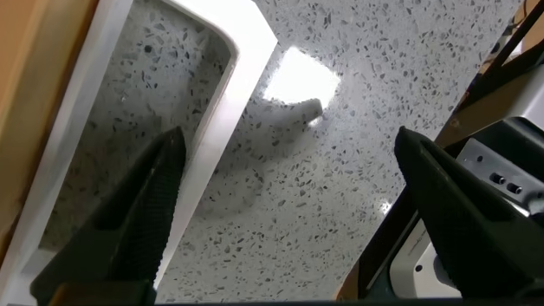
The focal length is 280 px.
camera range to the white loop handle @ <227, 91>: 11.0cm.
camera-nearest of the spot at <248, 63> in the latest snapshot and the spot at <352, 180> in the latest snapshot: The spot at <248, 63> in the latest snapshot.
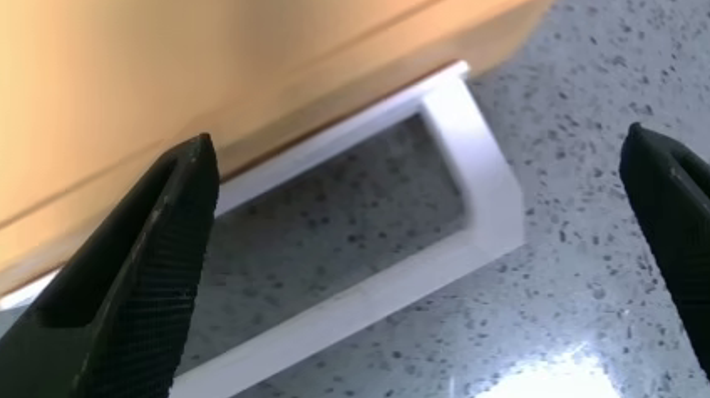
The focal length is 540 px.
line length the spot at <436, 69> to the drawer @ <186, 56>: 6.7cm.
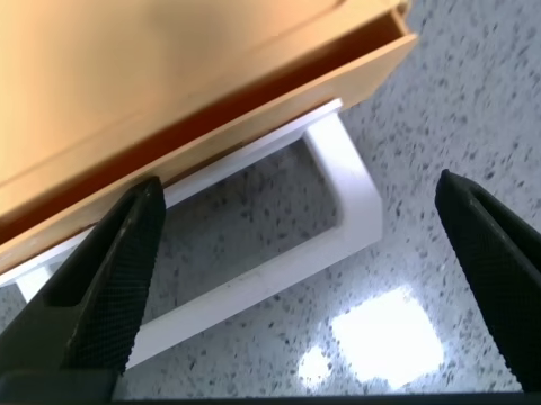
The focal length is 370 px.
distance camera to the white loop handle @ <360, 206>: 14.4cm.
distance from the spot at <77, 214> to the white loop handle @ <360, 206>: 10.1cm.
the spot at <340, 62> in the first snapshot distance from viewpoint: 15.1cm.
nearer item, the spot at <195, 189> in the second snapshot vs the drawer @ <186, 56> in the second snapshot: The spot at <195, 189> in the second snapshot.
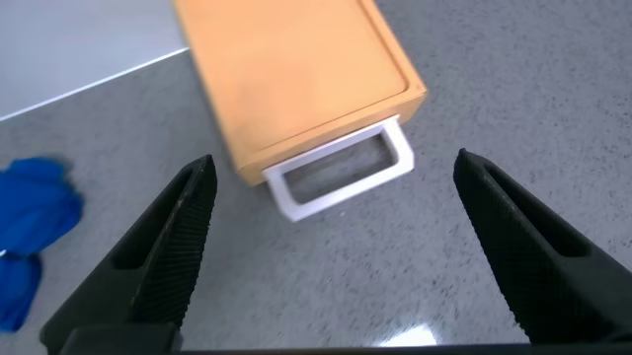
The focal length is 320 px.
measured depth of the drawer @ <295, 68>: 32.0cm.
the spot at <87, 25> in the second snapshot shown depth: 14.3cm.
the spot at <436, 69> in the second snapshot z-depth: 15.1cm.
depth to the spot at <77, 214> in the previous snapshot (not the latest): 11.7cm.
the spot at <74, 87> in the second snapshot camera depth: 14.2cm.
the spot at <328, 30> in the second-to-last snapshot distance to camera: 11.4cm.
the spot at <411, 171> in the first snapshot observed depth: 10.9cm.
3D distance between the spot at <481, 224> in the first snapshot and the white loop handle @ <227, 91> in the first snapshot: 9.2cm.
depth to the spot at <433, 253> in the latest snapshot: 34.0cm.
